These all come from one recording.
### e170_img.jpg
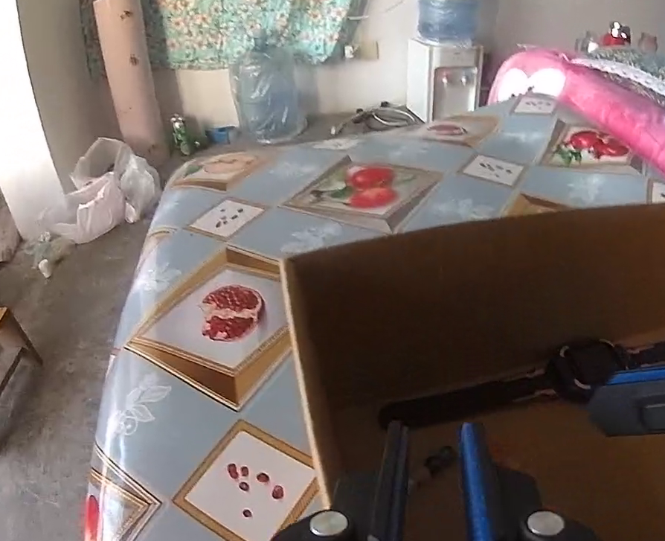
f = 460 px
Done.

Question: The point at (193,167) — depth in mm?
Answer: 582mm

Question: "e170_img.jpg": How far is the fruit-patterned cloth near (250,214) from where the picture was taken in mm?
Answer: 457mm

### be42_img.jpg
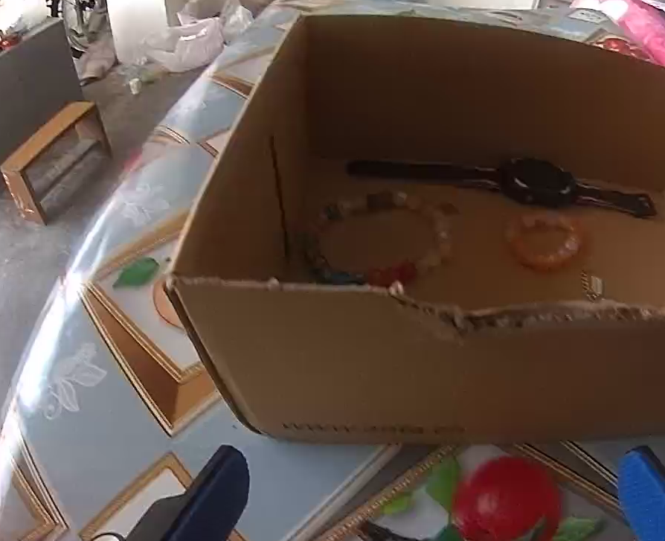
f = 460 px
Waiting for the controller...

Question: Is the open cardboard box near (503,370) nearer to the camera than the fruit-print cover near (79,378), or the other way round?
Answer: the open cardboard box

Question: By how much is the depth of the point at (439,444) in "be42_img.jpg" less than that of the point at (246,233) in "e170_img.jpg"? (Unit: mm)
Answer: 238mm

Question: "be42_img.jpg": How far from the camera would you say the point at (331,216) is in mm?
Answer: 286mm

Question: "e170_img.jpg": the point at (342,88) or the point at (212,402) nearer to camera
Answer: the point at (212,402)

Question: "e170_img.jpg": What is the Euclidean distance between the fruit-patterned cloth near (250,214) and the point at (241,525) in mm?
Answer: 311mm

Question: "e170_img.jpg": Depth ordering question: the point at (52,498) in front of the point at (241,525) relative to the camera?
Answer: no

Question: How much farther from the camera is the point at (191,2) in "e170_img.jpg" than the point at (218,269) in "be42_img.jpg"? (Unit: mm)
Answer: 1516mm

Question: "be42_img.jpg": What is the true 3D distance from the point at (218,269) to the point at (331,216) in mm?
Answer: 146mm

